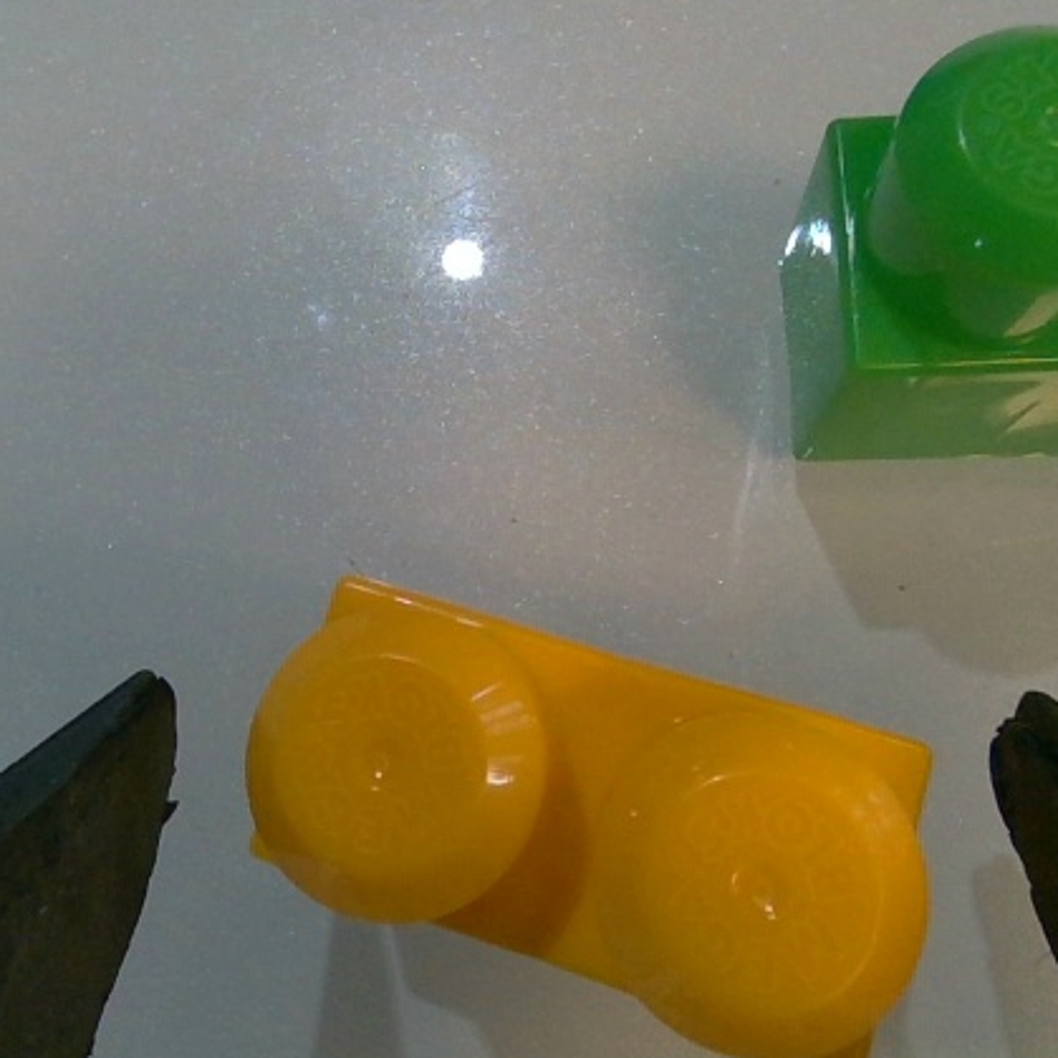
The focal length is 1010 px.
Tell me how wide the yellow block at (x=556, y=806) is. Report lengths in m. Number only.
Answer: 0.029
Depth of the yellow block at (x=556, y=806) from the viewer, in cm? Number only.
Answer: 9.4
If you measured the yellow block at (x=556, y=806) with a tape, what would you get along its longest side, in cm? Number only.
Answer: 5.9
